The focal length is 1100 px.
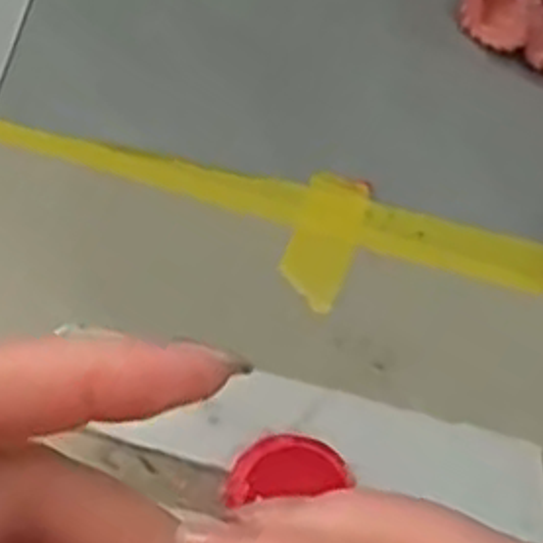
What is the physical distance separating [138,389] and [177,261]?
83 mm

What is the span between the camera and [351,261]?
0.870ft

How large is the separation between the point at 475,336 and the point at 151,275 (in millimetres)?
76

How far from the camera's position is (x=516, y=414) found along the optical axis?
0.260 metres

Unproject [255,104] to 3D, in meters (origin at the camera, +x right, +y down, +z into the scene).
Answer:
(-0.004, -0.041, 0.275)

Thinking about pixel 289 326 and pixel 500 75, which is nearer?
pixel 289 326

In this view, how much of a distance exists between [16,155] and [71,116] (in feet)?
0.055

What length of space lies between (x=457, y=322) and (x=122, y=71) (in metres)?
0.101

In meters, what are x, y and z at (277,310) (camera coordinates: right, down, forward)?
(0.001, 0.009, 0.259)

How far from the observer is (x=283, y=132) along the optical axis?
0.901ft

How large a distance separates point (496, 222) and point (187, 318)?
0.258ft

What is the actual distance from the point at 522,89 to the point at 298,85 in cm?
5.6

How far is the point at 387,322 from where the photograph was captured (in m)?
0.261

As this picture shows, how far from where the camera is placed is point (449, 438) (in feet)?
0.832

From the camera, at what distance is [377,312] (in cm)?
26.2

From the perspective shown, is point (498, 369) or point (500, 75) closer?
point (498, 369)

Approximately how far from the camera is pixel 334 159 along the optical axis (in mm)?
275

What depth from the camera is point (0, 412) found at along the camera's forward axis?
172mm

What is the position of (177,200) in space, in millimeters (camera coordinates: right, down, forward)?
(-23, -17, 263)

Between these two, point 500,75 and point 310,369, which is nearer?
point 310,369

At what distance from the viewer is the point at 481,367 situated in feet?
0.856
